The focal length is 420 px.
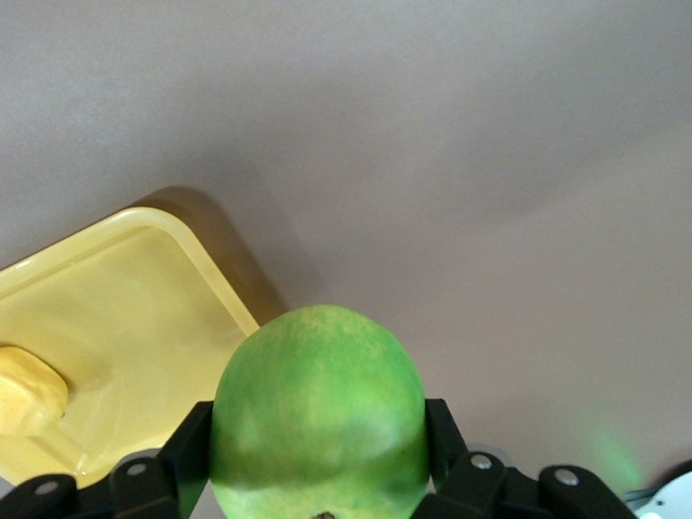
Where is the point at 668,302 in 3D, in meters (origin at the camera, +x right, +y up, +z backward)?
(0.294, -0.038, -0.380)

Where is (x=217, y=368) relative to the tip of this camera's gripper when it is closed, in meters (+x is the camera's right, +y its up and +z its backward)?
(-0.113, -0.042, -0.233)

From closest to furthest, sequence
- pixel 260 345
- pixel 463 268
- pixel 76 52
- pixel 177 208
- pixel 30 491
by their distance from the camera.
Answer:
1. pixel 30 491
2. pixel 260 345
3. pixel 76 52
4. pixel 177 208
5. pixel 463 268

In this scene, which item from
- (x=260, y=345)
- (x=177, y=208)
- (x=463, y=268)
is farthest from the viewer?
(x=463, y=268)

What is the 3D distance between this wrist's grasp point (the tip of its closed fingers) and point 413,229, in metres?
0.20

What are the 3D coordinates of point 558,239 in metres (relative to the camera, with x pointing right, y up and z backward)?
(0.174, 0.018, -0.345)

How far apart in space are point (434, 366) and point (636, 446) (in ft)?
0.93

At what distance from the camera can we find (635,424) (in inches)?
18.20

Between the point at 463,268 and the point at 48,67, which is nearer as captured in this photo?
the point at 48,67

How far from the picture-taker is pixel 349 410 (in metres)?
0.12

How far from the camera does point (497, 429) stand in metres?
0.46

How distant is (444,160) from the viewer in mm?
309

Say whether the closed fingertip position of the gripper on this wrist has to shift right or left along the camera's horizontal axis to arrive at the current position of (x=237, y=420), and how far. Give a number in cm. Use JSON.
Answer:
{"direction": "left", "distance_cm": 2.3}

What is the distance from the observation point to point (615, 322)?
0.39m

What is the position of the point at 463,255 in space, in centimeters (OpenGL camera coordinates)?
(9.6, 0.5, -34.9)

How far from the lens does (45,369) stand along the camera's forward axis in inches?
15.01

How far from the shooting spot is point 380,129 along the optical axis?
29.6 cm

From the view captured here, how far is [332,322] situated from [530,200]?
24.2 cm

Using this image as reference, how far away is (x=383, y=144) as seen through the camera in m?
0.30

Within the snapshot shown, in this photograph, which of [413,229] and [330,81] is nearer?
[330,81]

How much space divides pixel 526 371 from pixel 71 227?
42.6cm

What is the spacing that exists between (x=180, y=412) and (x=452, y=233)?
32.3 cm

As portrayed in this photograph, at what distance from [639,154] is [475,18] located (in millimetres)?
164

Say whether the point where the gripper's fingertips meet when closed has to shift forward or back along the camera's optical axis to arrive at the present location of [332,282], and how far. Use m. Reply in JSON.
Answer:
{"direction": "forward", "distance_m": 0.193}

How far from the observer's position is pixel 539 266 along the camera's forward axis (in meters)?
0.36

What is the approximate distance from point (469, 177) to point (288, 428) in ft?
0.82

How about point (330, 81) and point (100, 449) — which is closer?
point (330, 81)
